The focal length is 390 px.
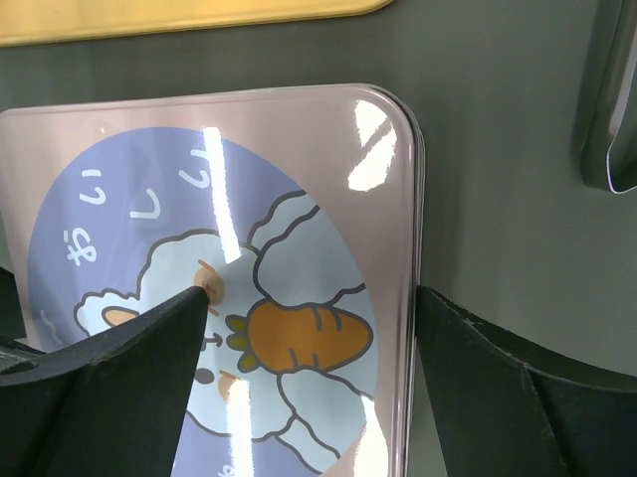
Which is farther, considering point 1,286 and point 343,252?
point 1,286

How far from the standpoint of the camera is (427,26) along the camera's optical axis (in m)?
0.173

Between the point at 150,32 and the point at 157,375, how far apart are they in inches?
7.39

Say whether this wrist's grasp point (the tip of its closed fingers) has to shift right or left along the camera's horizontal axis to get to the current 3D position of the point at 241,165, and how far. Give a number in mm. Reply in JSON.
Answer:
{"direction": "left", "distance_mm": 24}

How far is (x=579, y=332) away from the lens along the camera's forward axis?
176 mm

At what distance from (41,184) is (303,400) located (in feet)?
0.485

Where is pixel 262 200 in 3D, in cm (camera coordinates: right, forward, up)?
(-2.1, 14.3, 1.5)

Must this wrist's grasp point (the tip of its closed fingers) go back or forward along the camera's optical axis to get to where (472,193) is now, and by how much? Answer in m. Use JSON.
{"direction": "forward", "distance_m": 0.030}

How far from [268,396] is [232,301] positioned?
0.139 ft

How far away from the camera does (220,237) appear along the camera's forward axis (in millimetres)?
151

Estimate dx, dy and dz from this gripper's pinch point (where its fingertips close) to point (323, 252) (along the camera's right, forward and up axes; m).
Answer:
(0.006, -0.008, 0.016)

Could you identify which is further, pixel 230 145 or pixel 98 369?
pixel 230 145

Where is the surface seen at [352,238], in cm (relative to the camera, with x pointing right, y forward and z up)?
(1.2, 13.7, 0.1)

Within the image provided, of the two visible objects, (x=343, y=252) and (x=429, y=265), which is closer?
(x=343, y=252)

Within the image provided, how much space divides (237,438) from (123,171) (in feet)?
0.404

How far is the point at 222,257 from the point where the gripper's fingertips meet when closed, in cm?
3.7

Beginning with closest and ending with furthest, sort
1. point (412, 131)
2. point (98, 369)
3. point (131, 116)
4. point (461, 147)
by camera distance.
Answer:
point (98, 369), point (412, 131), point (131, 116), point (461, 147)

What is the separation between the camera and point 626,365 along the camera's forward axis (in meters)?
0.172

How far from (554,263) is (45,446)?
0.189 metres

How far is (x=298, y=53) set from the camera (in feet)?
0.627

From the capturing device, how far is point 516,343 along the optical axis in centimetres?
9.2

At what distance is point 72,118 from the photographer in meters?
0.159

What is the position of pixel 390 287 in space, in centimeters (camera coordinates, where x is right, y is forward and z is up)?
(2.6, 13.8, -1.6)

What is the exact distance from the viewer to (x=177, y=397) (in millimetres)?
118

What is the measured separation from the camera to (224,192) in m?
0.146

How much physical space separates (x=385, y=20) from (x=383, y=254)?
11.5cm

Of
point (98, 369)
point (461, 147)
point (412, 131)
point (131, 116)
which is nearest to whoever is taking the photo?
point (98, 369)
